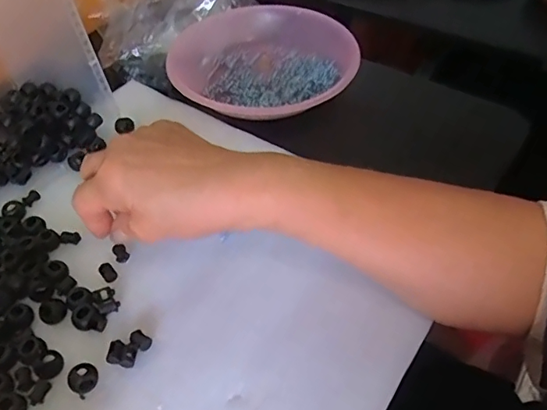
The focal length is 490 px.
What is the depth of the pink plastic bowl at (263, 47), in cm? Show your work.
Edges: (166, 62), (360, 62)
True span ≈ 19.7 cm
Apparent span = 360 - 166 = 194 px
Distance = focal length * true span / apparent span = 490 * 19.7 / 194 = 49.8 cm
